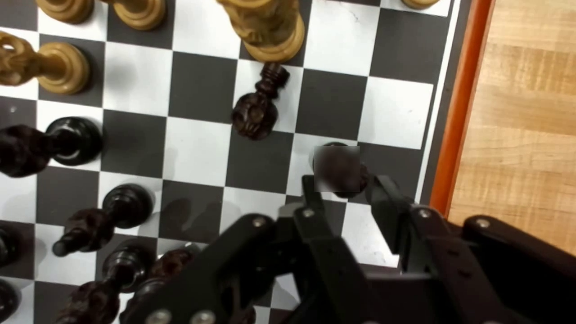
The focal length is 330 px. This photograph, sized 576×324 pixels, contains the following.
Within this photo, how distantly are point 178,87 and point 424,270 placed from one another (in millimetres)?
167

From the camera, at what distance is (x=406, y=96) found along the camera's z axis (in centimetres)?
20.1

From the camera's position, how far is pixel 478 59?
0.20 meters

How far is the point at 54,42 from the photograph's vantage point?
18.9 centimetres

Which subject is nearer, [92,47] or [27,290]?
[92,47]

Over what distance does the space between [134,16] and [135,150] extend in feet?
0.26

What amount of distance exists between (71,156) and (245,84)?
111 mm

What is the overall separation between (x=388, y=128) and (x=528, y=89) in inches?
4.00

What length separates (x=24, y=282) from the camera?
21.9 cm

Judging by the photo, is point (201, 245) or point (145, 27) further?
point (201, 245)

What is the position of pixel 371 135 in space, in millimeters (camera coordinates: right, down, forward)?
(52, -16, 205)

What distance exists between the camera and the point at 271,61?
188 mm

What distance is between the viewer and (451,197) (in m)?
0.22

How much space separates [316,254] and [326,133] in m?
0.12

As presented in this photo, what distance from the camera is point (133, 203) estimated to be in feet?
0.66

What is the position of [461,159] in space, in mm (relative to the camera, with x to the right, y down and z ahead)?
(118, -1, 224)

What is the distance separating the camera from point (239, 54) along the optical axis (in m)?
0.20

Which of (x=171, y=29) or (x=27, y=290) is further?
(x=27, y=290)

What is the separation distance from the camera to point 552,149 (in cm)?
22.4

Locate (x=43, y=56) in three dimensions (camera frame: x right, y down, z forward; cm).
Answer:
(-12.6, -5.4, 17.0)

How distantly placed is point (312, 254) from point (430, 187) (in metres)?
0.14
